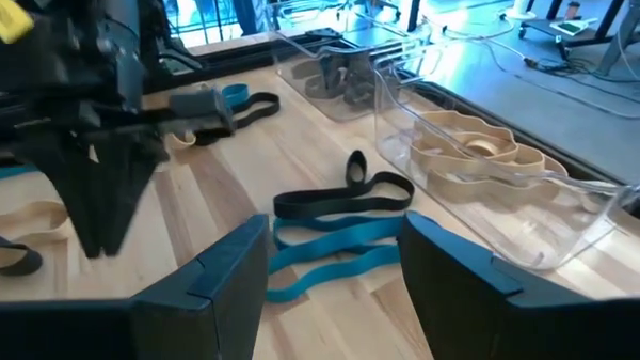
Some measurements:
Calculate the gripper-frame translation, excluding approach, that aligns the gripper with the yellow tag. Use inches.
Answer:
6.0 to the left; 2.7 up
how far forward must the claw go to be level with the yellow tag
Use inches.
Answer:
3.2
